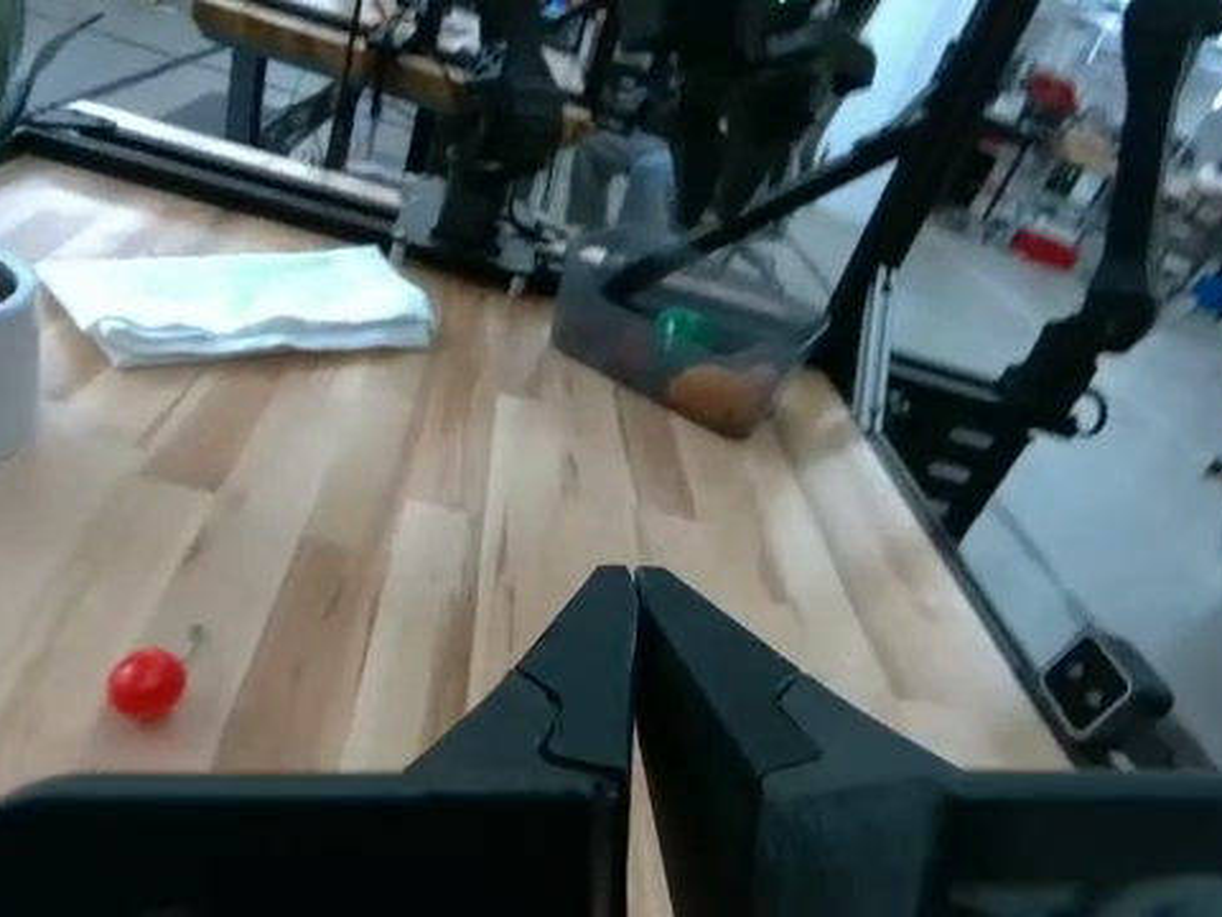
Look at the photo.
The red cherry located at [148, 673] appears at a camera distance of 29 cm.
